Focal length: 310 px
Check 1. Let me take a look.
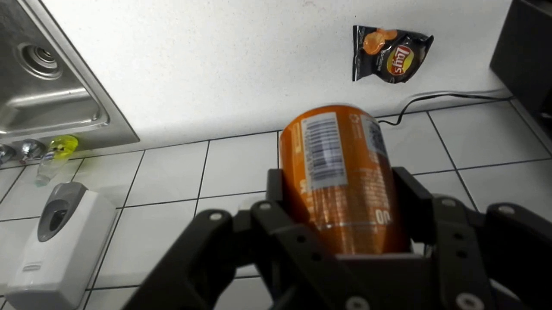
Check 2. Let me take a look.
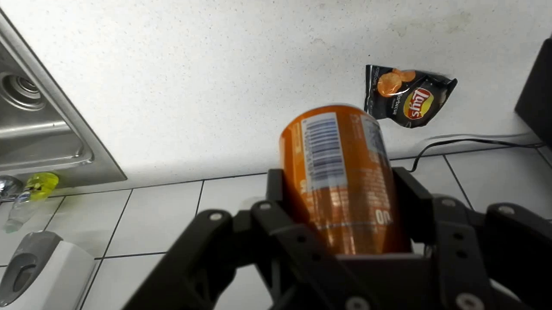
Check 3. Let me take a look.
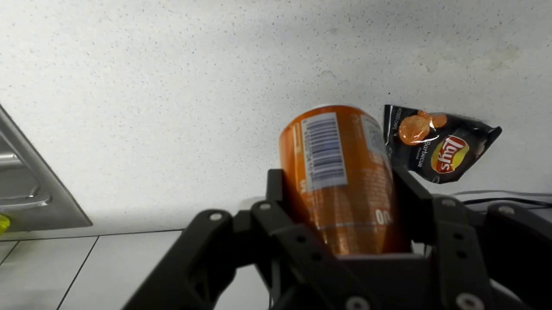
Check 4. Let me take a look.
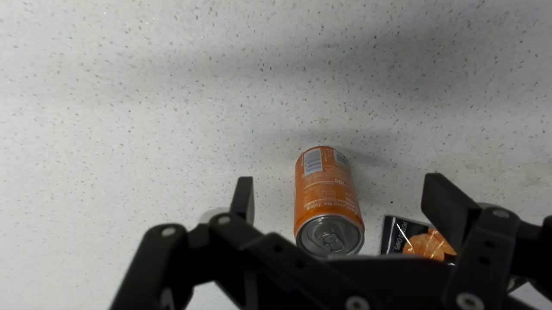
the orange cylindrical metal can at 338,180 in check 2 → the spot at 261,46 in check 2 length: 490 mm.
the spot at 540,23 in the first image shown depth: 583 mm.
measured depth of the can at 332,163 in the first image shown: 138 mm.
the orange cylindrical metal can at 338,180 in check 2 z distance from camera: 134 mm.
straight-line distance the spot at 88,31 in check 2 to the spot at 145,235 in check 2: 450 mm.
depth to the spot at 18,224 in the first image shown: 832 mm.
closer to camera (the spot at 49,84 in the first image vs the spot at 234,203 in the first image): The spot at 234,203 in the first image.
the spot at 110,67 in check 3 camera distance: 461 mm.
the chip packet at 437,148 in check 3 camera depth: 478 mm.
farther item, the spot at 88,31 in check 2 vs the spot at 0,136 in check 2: The spot at 0,136 in check 2.
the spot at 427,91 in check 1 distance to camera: 797 mm.
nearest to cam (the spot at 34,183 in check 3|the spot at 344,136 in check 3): The spot at 344,136 in check 3.
